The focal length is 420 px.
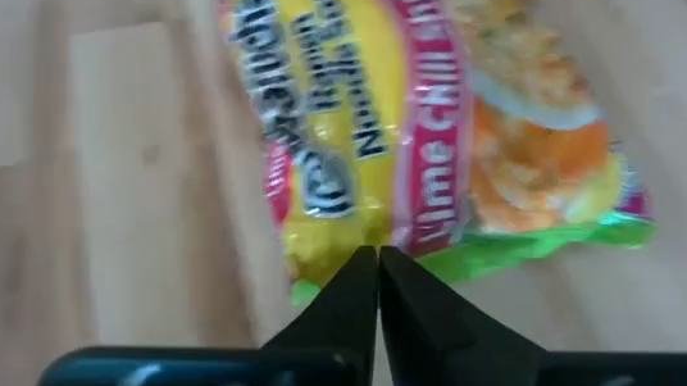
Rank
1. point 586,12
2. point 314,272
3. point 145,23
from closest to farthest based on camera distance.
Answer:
point 314,272 → point 145,23 → point 586,12

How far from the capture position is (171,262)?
0.124m

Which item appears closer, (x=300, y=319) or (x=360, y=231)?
(x=300, y=319)

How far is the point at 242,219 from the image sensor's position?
13.1 centimetres

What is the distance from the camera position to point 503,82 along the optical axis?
120 mm

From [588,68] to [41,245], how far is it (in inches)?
8.21

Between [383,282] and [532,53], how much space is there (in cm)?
8.7

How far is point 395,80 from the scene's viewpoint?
0.116 metres

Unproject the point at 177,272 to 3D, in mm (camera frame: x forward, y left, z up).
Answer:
(123, 49, -24)

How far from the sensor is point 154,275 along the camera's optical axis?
0.122 m

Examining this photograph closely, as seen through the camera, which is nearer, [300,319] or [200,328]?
[300,319]

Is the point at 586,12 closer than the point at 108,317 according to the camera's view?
No

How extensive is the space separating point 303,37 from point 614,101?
0.421 feet

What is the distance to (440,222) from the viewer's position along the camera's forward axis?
0.361ft

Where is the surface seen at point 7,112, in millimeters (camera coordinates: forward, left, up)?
(137, 112, 27)

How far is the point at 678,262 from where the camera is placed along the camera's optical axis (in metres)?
0.141

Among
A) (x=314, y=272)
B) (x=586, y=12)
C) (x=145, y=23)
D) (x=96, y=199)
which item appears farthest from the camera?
(x=586, y=12)

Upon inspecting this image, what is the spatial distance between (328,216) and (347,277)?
0.088 ft

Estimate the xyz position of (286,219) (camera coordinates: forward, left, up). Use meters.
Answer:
(0.111, 0.015, -0.007)

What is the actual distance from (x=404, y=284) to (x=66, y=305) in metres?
0.097

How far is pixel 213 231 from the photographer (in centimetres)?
12.9

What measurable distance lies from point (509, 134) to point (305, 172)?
2.29 inches

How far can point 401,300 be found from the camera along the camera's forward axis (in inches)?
3.13
